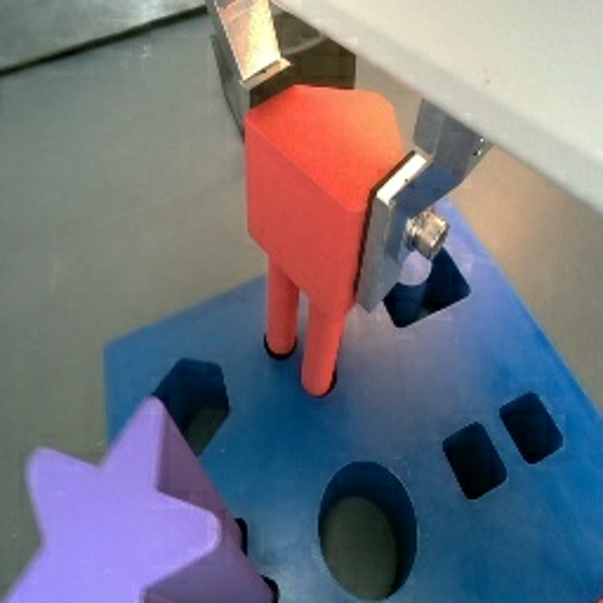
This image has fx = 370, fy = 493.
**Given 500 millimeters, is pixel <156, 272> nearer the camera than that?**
Yes.

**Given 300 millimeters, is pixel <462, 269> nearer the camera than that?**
Yes.

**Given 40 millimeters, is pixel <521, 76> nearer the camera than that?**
No.

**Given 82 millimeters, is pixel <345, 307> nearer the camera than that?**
No.

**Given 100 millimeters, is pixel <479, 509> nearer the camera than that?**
No.

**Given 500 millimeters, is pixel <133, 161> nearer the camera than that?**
Yes.

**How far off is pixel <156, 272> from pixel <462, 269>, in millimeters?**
225

